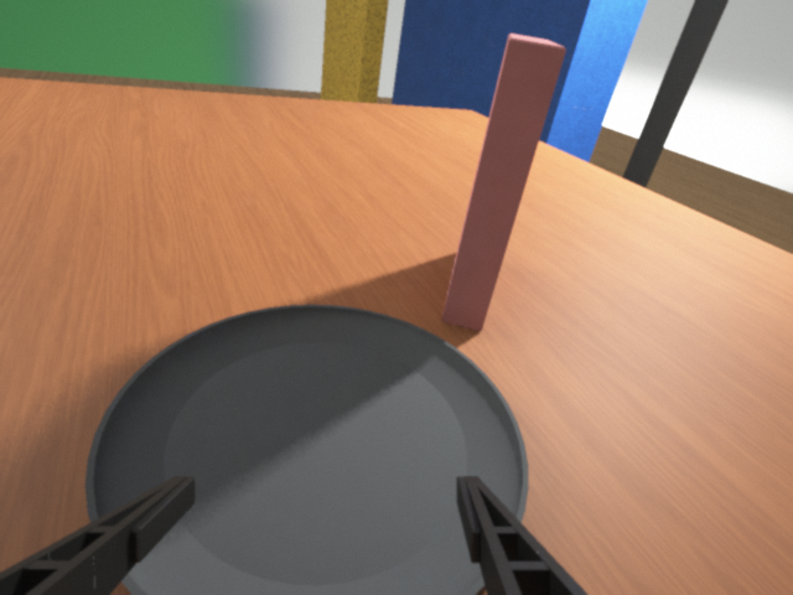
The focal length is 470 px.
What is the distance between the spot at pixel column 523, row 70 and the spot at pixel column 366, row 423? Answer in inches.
6.0
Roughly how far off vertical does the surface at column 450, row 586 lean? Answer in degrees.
64
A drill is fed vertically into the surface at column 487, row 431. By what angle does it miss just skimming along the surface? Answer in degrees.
72
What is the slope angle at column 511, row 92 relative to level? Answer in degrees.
90
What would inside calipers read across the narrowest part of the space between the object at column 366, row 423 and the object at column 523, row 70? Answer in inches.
1.0
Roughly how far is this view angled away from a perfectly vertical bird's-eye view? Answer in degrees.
58
